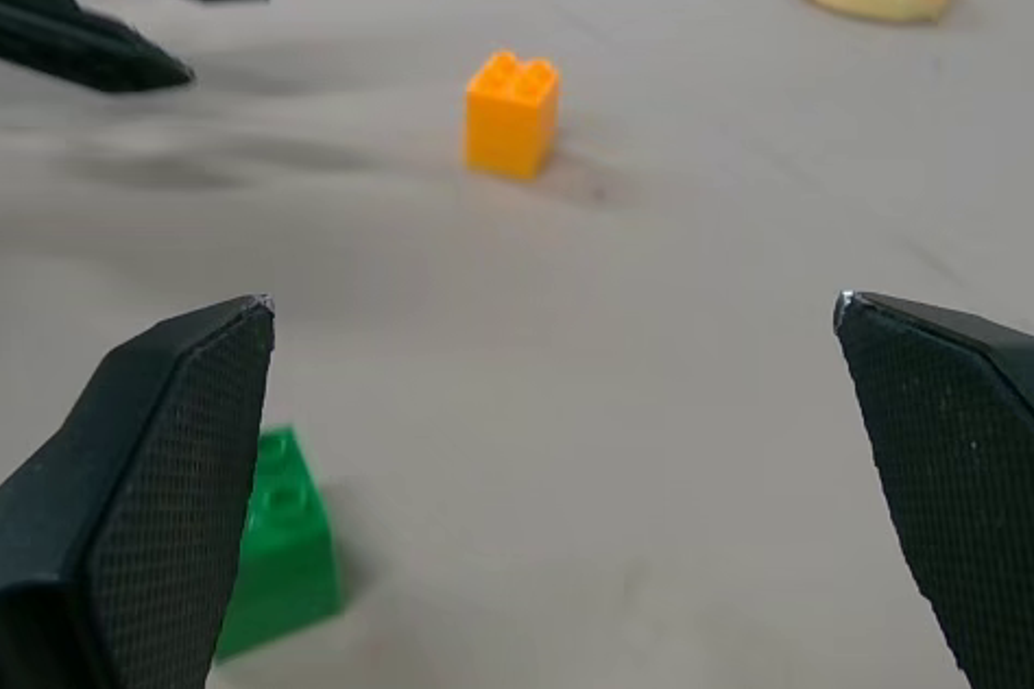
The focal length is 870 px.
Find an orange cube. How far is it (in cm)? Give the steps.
Location: (513, 112)
Endpoints: (507, 176), (515, 55)
Span in the image = sqrt((515 - 507)^2 + (176 - 55)^2) = 121 px
Actual span ≈ 4.9 cm
Depth = focal length * actual span / span in the image = 870 * 4.9 / 121 = 35.2 cm
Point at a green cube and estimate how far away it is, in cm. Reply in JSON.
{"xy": [275, 511], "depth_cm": 17.9}
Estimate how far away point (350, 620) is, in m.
0.198
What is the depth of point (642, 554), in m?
0.213
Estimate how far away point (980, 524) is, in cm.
7.4
